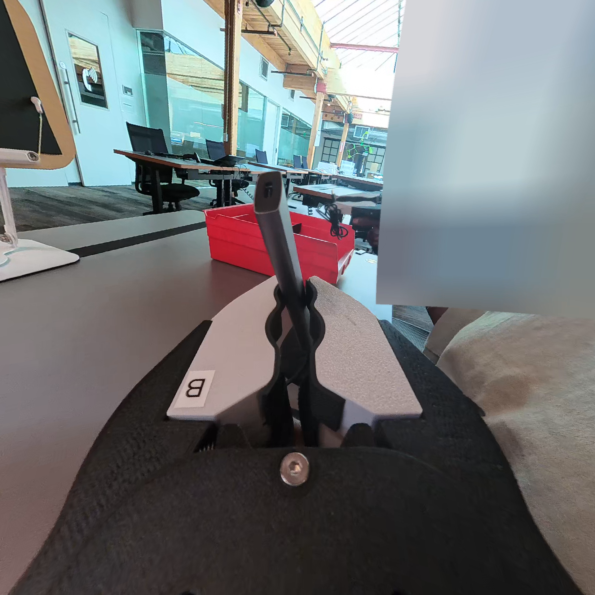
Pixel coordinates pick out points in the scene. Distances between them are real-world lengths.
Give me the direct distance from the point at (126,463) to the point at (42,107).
59.3 cm.
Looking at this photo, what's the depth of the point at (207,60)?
494.4 cm.
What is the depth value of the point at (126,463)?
5.4 cm.
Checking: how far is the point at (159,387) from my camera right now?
7.0 cm.
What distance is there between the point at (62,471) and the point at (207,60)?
697.0 cm.
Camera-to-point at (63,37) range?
342.2 cm.
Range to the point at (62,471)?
17.4 cm.
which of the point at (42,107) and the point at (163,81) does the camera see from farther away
The point at (163,81).
